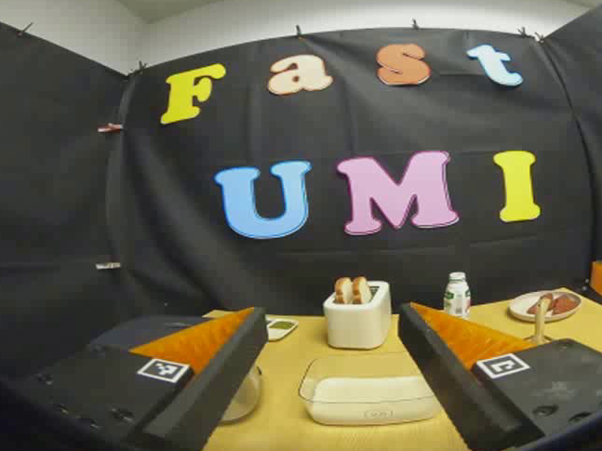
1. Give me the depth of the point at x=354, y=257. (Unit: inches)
37.6 in
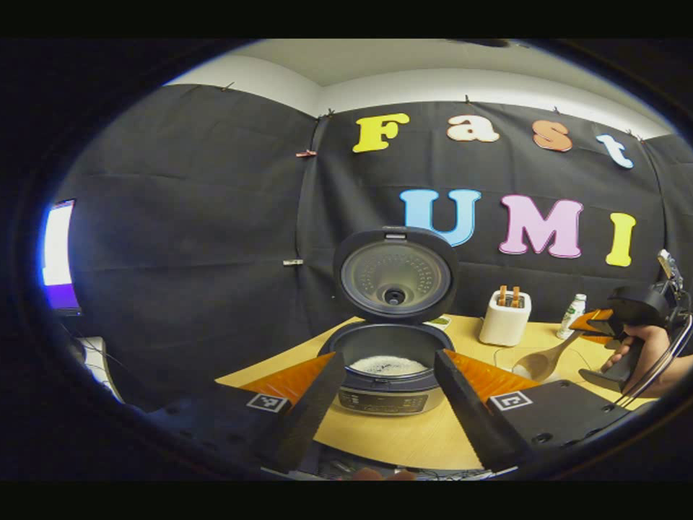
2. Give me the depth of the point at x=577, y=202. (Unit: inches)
21.4 in
